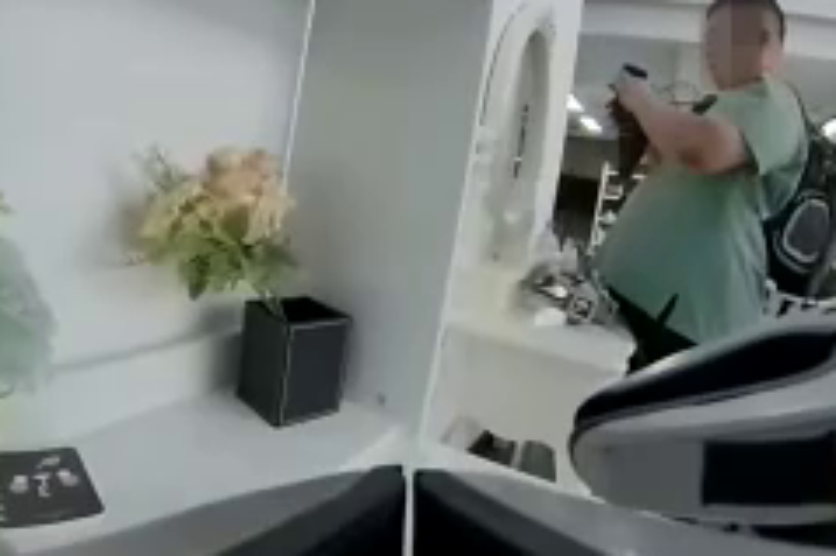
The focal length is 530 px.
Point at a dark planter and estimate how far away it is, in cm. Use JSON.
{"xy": [288, 354], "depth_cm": 52.7}
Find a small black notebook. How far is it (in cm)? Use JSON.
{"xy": [40, 487], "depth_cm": 33.4}
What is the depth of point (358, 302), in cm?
62.1
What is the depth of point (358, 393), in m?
0.625
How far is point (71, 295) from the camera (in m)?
0.432
